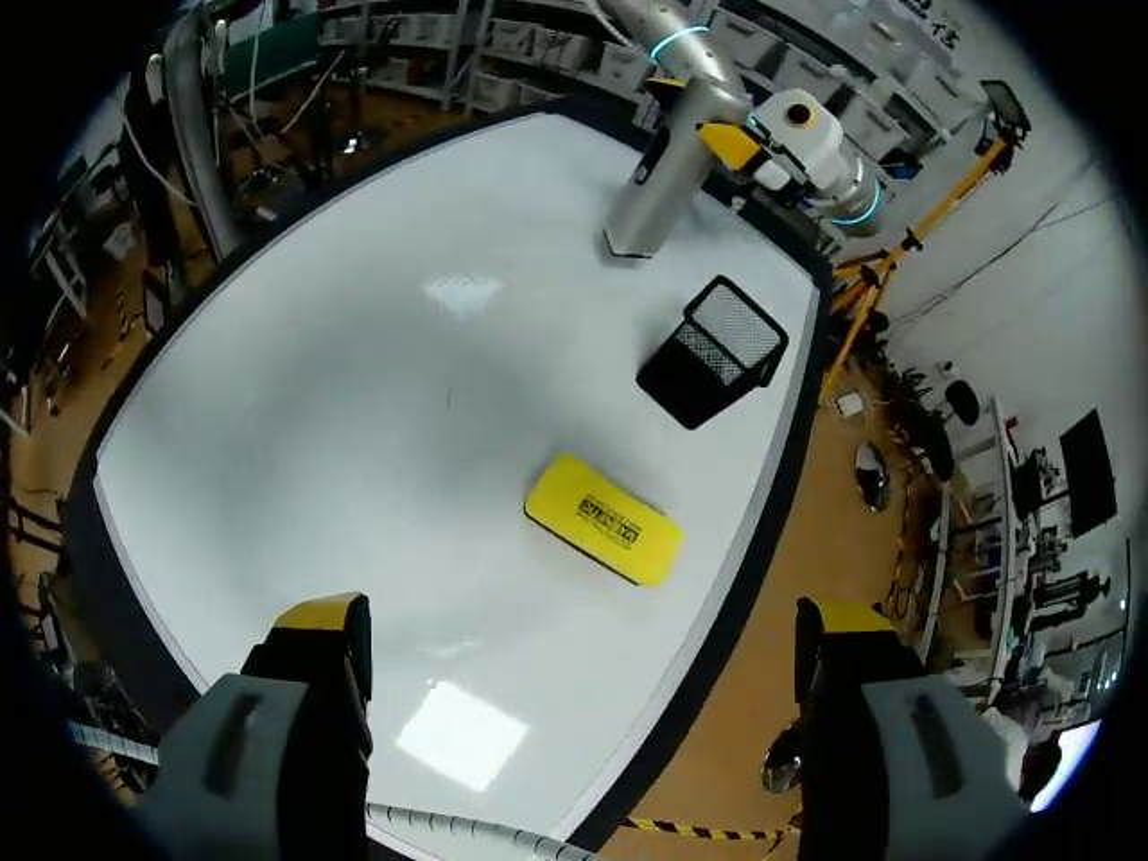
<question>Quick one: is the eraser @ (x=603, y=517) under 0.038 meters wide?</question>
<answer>no</answer>
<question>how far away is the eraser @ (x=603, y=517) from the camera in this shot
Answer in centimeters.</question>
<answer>25.3 centimeters</answer>
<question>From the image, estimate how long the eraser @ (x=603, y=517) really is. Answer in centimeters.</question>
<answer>11.1 centimeters</answer>
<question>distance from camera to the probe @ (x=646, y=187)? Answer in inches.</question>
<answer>9.8 inches</answer>
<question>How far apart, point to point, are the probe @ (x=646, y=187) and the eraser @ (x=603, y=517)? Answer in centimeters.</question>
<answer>25.5 centimeters</answer>
